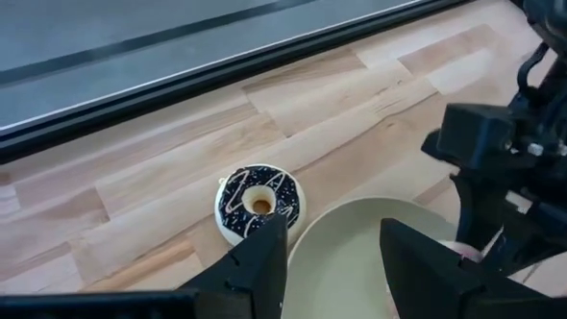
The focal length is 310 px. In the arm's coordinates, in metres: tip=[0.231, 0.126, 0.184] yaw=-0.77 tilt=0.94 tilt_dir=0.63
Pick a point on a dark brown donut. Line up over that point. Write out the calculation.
Dark brown donut: at (258, 201)
Where the gripper would land: (274, 313)
Offset right in the picture ≈ -0.023 m
Offset up in the picture ≈ 0.087 m
Picture right, in the arm's axes = (cos(yaw), sin(yaw)) = (cos(-0.77), sin(-0.77)) = (0.718, -0.696)
Picture up, in the arm's axes = (-sin(yaw), cos(yaw)) = (0.696, 0.718)
Move = offset right * picture right + offset up * picture up = -0.023 * (0.718, -0.696) + 0.087 * (0.696, 0.718) = (0.044, 0.078) m
Target = tip + move = (0.231, 0.126) + (0.044, 0.078) = (0.275, 0.204) m
Distance to move = sqrt(0.044^2 + 0.078^2) = 0.090 m
Lined up already (within 0.02 m)? 0.090 >= 0.02, so no
